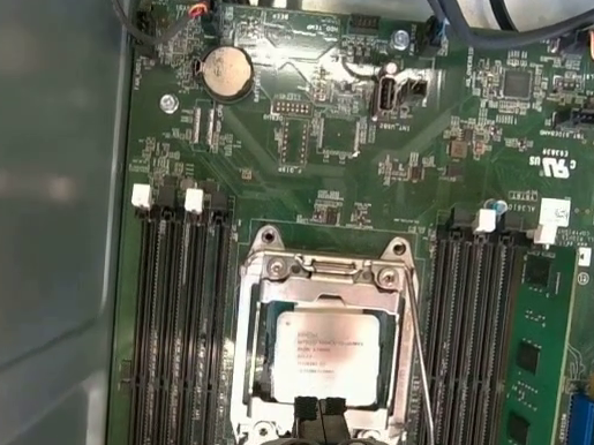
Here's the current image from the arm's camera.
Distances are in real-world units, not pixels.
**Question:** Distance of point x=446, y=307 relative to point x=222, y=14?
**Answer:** About 156 mm apart.

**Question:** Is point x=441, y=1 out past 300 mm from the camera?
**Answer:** No.

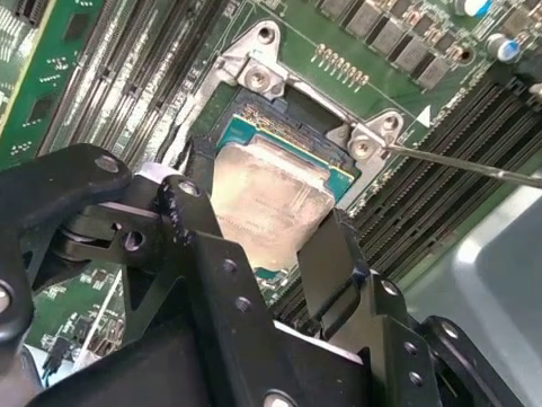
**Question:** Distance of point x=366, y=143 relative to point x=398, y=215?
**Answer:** About 38 mm apart.

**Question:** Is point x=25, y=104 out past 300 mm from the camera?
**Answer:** No.

